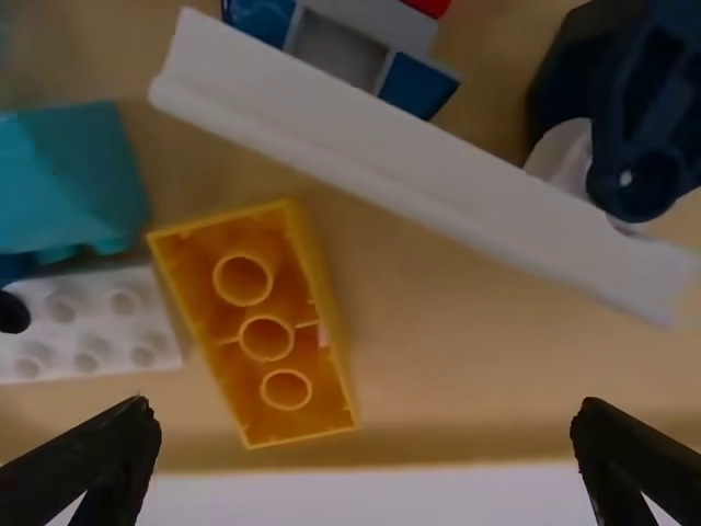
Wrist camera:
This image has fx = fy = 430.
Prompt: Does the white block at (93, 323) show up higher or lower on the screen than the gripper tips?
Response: Higher

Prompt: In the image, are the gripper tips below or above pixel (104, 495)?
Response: Above

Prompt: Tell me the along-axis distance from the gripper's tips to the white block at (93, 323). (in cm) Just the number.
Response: 3.0

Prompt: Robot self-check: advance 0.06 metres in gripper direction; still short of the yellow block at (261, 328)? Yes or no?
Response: No

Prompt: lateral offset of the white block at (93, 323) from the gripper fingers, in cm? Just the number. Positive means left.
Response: 7.6

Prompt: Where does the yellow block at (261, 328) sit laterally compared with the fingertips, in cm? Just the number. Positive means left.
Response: 2.6

